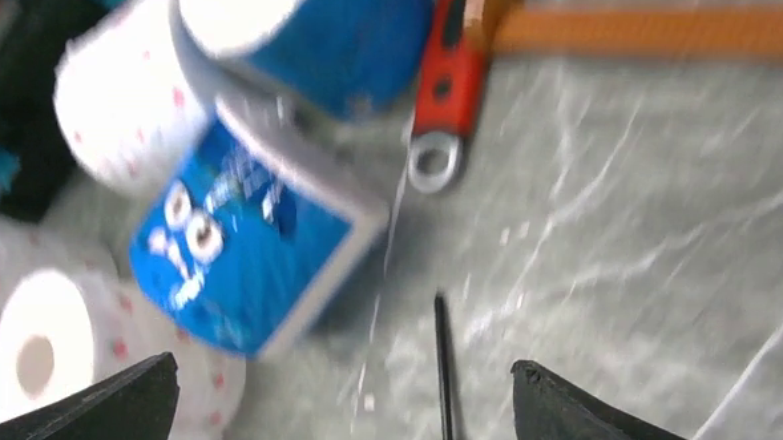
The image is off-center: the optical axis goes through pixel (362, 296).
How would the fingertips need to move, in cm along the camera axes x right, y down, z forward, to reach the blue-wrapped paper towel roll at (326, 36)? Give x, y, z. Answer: (-1.3, -14.9, 13.9)
